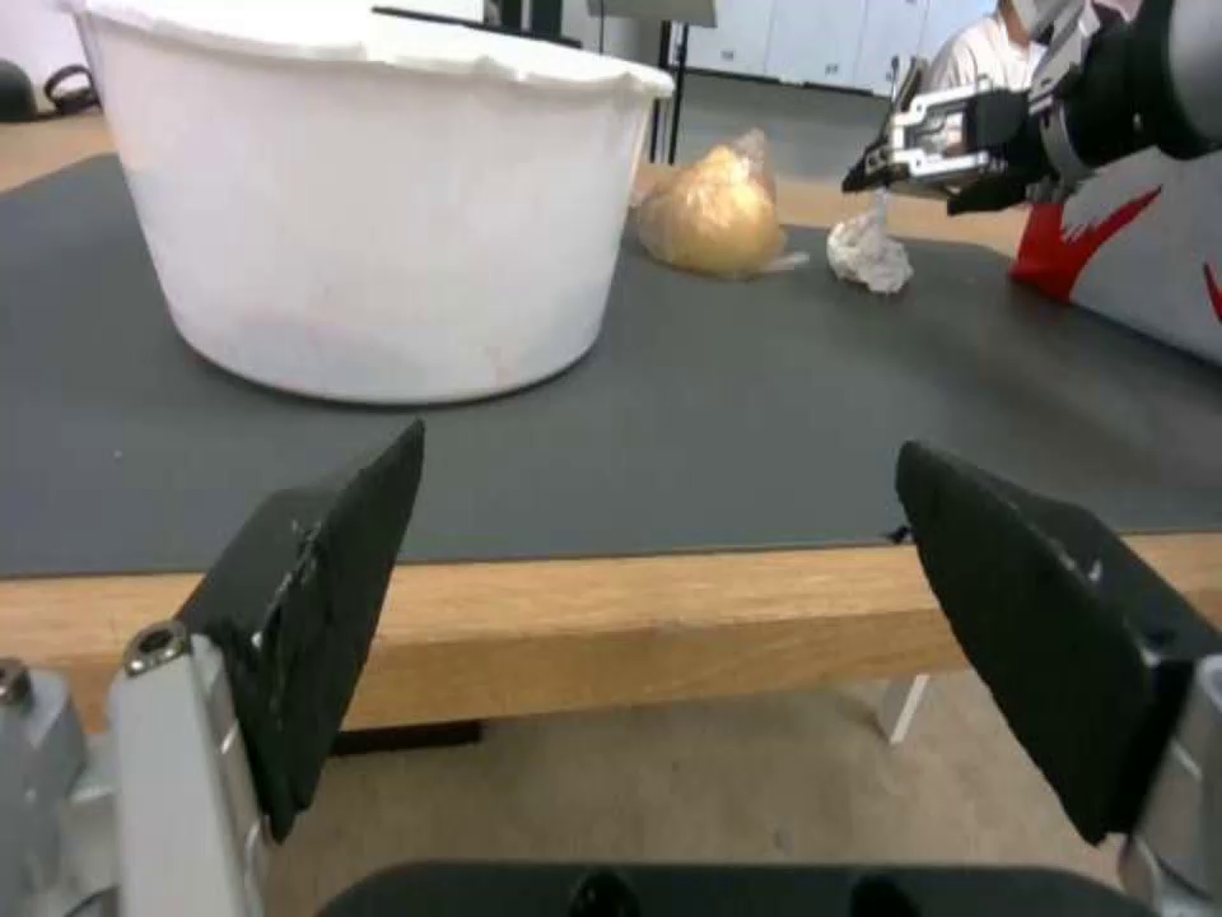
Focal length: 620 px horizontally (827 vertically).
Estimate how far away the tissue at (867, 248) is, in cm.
41.9
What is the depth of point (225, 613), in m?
0.08
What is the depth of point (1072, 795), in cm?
8.3
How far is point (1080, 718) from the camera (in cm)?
8.2
